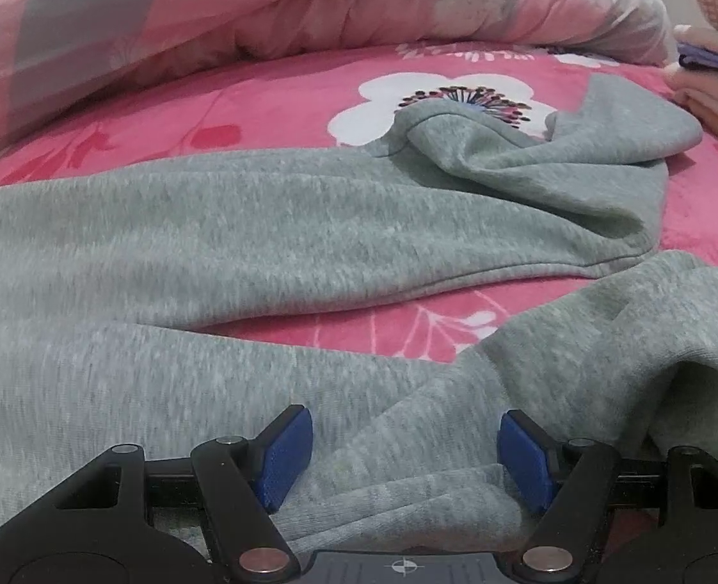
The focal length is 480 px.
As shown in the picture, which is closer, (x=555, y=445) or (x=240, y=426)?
(x=555, y=445)

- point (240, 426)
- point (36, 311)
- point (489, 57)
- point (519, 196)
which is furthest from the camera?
point (489, 57)

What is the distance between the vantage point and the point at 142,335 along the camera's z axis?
16.5 centimetres

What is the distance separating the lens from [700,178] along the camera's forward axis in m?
0.34

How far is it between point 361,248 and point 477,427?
0.12 metres

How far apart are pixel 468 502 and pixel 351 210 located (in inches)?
6.49

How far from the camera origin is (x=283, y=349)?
6.61 inches

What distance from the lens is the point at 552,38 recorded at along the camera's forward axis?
63.8cm

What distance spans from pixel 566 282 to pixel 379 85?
1.106 feet

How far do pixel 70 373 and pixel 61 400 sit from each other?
11 millimetres

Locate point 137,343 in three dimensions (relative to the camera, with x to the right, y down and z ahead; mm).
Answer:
(-82, 18, 162)

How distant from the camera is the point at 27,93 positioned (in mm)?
377

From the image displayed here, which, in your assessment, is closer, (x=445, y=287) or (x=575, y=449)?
(x=575, y=449)

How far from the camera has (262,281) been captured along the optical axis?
0.20m

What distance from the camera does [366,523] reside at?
0.361 feet

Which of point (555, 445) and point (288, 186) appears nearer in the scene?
point (555, 445)

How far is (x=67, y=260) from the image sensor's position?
0.709 feet

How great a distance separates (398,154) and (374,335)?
6.40 inches

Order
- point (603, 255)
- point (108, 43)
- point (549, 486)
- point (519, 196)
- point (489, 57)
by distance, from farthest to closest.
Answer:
point (489, 57) → point (108, 43) → point (519, 196) → point (603, 255) → point (549, 486)

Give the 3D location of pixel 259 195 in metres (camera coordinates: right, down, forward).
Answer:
(-0.051, -0.049, 0.238)

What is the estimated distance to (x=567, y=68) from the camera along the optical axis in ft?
1.90

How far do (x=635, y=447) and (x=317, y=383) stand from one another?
10.2 centimetres

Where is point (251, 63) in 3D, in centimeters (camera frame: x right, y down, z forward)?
(-13.9, -28.4, 54.1)
